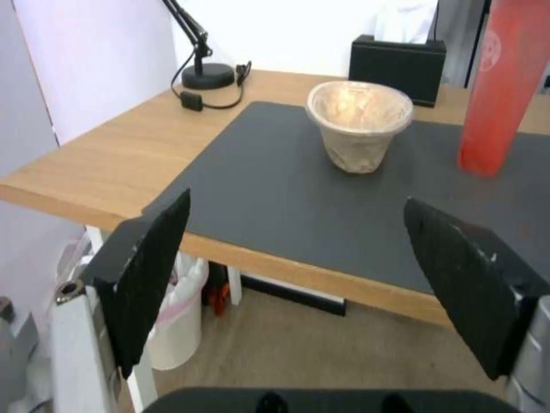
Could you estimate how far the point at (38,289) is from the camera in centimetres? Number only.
87.4
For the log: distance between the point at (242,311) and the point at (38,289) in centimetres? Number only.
73.1
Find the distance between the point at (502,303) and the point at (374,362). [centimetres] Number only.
117.3
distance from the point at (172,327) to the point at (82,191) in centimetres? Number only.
68.9
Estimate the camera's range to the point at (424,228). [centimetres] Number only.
11.2
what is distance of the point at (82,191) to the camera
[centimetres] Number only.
36.3
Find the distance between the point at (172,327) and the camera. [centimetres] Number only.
95.8
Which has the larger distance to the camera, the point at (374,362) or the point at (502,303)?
point at (374,362)
